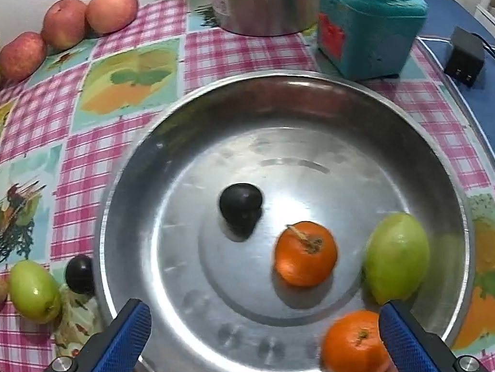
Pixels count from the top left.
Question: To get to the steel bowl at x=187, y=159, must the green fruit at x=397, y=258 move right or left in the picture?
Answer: left

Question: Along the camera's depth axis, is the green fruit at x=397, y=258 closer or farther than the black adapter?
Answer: closer

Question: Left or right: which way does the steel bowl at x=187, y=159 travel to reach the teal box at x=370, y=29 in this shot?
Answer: right

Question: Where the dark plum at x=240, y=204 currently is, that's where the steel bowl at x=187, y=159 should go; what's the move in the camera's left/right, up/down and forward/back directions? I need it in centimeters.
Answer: right by 4, down by 3, back by 3

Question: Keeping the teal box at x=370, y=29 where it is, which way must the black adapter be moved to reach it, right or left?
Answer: left

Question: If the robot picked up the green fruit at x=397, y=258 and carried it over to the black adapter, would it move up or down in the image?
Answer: up

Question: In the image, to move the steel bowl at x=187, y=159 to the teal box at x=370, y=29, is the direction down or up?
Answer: up

